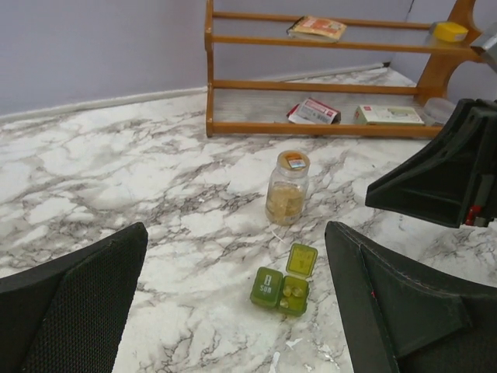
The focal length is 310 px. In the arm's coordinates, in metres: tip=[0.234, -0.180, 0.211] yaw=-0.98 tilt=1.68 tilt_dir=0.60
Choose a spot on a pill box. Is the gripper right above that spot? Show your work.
Pill box: at (276, 291)
Spot straight below the gripper: (229, 363)
Gap right in the image ~ 0.047 m
Gap up in the image ~ 0.063 m
Image right, in the arm's axes = (cos(yaw), sin(yaw)) = (cos(-0.98), sin(-0.98)) = (0.557, -0.830)
Image up, in the arm's axes = (-sin(yaw), cos(yaw)) = (0.830, 0.557)
Move = gap right * image right + gap up * image up = 0.047 * (0.557, -0.830) + 0.063 * (0.830, 0.557) = (0.078, -0.004) m
Target = tip + move = (0.234, -0.180) + (0.078, -0.004) = (0.312, -0.184) m
Length of the move = sqrt(0.078**2 + (-0.004)**2) = 0.078 m
Lined up (within 0.02 m)? 0.078 >= 0.02, so no
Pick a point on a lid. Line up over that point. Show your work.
Lid: at (303, 258)
Spot straight below the gripper: (229, 363)
Gap right in the image ~ 0.075 m
Gap up in the image ~ 0.090 m
Image right, in the arm's axes = (cos(yaw), sin(yaw)) = (cos(-0.98), sin(-0.98)) = (0.557, -0.830)
Image up, in the arm's axes = (-sin(yaw), cos(yaw)) = (0.830, 0.557)
Move = gap right * image right + gap up * image up = 0.075 * (0.557, -0.830) + 0.090 * (0.830, 0.557) = (0.116, -0.012) m
Target = tip + move = (0.234, -0.180) + (0.116, -0.012) = (0.350, -0.192) m
Length of the move = sqrt(0.116**2 + (-0.012)**2) = 0.117 m
Lined up already (within 0.02 m)? 0.117 >= 0.02, so no
